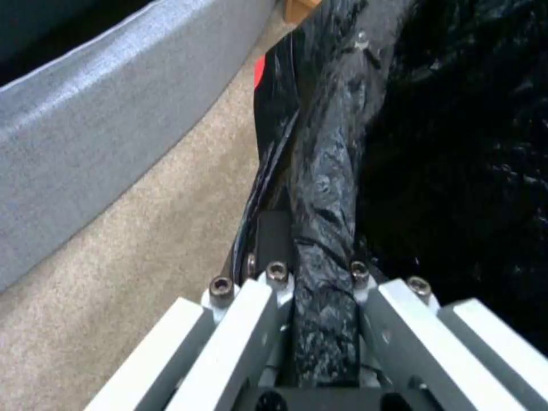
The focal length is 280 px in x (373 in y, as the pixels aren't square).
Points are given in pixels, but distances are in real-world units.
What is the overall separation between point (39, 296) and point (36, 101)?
0.22 m

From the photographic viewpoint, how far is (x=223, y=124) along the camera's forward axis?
574 mm

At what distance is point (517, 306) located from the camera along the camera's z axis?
0.19 metres

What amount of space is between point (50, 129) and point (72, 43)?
0.08 m

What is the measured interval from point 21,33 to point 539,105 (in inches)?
18.25

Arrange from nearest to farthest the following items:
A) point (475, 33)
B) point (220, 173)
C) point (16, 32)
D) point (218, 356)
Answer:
point (218, 356) → point (475, 33) → point (16, 32) → point (220, 173)

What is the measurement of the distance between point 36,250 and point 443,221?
50.1 cm

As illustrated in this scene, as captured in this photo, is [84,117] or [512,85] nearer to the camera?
[512,85]

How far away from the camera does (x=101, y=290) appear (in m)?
0.41

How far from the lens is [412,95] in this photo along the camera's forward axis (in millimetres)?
183

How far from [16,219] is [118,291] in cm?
14.0

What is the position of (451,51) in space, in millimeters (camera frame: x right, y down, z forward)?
(111, -71, 172)

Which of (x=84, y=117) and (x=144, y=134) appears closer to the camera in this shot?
(x=84, y=117)

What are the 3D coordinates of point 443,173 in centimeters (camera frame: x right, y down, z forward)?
(13.0, -1.8, 21.1)

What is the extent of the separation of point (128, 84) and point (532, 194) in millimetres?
432

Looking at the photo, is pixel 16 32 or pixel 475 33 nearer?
pixel 475 33

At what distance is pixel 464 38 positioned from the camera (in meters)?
0.17

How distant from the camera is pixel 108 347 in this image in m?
0.38

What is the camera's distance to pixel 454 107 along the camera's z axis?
7.41 inches

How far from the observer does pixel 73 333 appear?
1.248 ft

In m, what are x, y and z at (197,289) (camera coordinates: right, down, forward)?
(-0.118, 0.099, 0.432)

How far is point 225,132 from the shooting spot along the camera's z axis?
567mm

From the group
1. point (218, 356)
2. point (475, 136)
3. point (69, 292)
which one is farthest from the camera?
point (69, 292)
